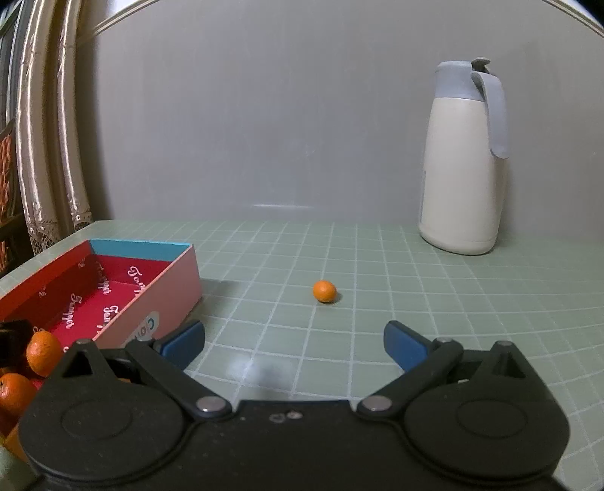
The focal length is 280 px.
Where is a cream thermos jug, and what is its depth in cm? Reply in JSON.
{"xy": [466, 142], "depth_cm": 27.6}
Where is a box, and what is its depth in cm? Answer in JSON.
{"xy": [110, 292], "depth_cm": 27.6}
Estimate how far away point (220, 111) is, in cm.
46.1
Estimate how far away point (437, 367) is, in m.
0.07
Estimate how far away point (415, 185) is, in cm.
43.5
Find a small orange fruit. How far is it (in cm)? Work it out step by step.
Pixel: (324, 290)
Edges: (313, 291), (336, 291)
Size in the image = 336 - 313 = 23 px
Physical size ~ 2.2 cm
Distance = focal length * physical size / size in the image = 280 * 2.2 / 23 = 26.8 cm
